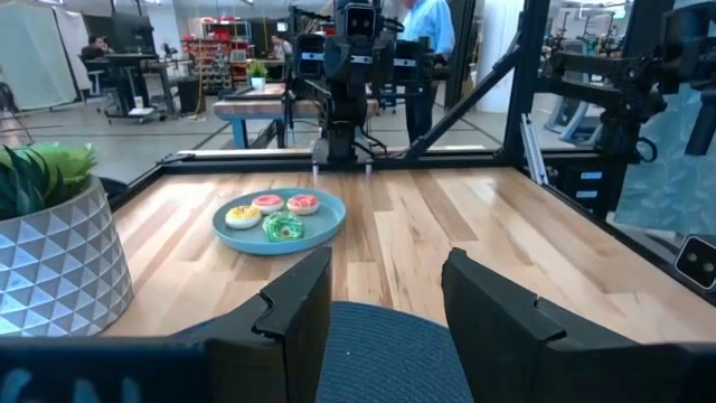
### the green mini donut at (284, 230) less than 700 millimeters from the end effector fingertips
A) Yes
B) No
A) Yes

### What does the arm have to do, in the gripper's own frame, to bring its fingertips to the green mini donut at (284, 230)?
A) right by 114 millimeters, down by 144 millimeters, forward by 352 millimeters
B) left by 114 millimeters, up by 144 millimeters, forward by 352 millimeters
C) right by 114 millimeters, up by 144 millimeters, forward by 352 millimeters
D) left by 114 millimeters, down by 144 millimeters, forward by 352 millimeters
D) left by 114 millimeters, down by 144 millimeters, forward by 352 millimeters

